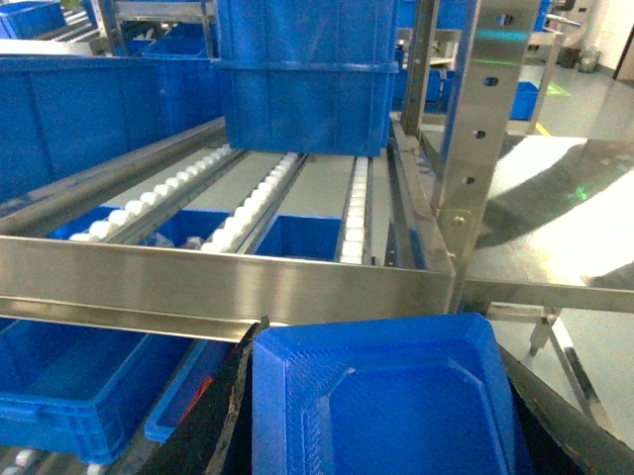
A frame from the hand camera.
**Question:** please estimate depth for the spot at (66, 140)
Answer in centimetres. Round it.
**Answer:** 57 centimetres

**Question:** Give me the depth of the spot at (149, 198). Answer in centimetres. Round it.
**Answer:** 56 centimetres

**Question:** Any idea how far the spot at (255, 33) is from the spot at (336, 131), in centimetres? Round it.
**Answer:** 23 centimetres

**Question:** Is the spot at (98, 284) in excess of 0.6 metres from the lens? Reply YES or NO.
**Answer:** NO

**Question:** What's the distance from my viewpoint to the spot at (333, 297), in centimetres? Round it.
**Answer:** 36 centimetres

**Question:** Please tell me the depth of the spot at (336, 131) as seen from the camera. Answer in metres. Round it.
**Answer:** 0.78 metres

